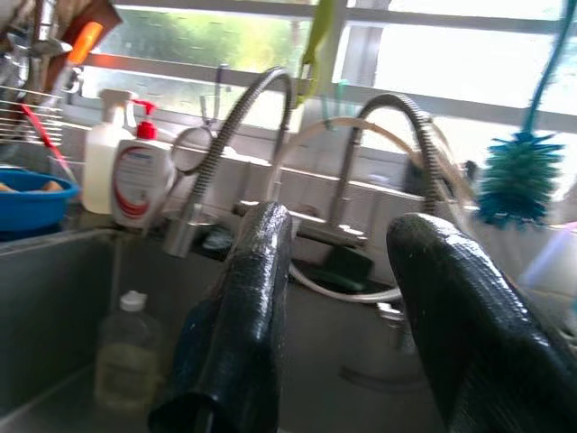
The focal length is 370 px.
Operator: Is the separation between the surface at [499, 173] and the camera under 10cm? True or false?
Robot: false
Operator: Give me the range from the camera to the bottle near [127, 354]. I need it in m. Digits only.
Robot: 0.487
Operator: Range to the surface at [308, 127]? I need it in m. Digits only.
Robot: 0.474
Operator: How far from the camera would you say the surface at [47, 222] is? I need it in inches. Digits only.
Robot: 18.9
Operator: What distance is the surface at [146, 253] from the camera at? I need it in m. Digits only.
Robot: 0.545
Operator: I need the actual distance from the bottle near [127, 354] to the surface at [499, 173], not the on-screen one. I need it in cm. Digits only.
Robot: 49.9
